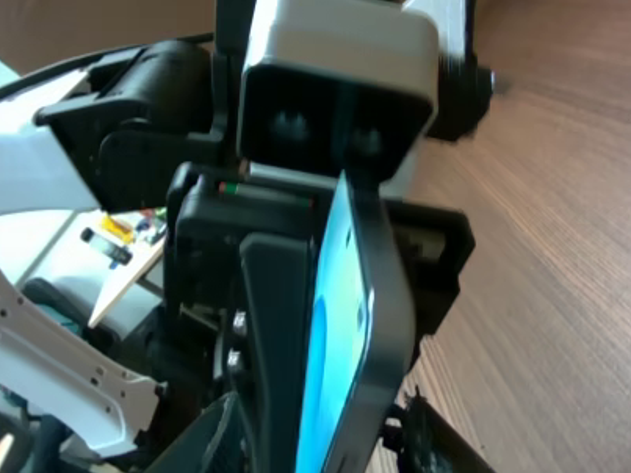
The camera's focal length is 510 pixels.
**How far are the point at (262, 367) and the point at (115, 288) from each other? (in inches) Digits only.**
89.8

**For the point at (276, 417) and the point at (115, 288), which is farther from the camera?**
point at (115, 288)

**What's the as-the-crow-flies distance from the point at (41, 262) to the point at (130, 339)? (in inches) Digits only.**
22.7

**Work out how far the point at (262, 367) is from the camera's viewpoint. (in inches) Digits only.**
4.9

